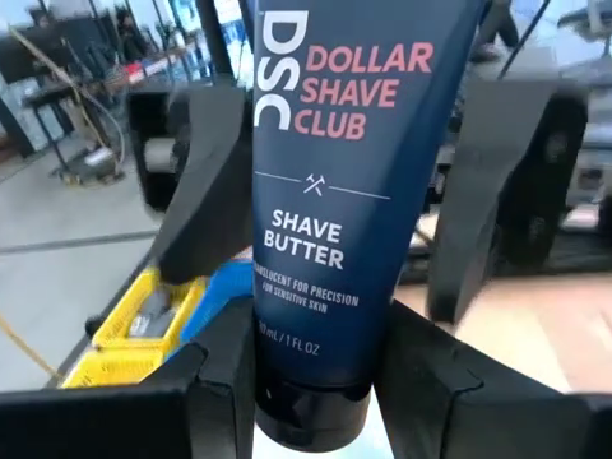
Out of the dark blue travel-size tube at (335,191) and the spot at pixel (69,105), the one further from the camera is the spot at pixel (69,105).
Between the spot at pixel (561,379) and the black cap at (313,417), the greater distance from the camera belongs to the spot at pixel (561,379).
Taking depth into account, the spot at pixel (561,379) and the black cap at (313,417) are four hundred fifteen millimetres apart.
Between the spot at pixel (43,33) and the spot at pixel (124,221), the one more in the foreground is the spot at pixel (124,221).
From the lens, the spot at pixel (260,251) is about eighty-six millimetres away.
